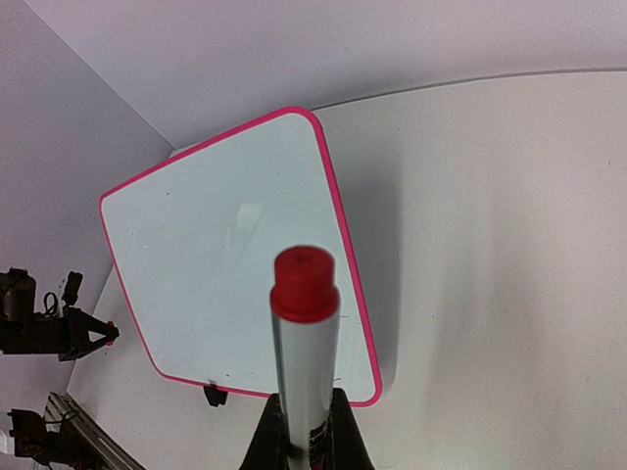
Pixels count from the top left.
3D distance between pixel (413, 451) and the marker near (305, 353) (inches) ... 11.8
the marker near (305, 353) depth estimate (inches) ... 2.2
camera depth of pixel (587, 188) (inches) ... 11.8
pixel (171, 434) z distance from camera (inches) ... 16.0
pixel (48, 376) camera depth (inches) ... 22.8
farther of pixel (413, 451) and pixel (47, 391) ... pixel (47, 391)
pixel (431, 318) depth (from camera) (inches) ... 13.1
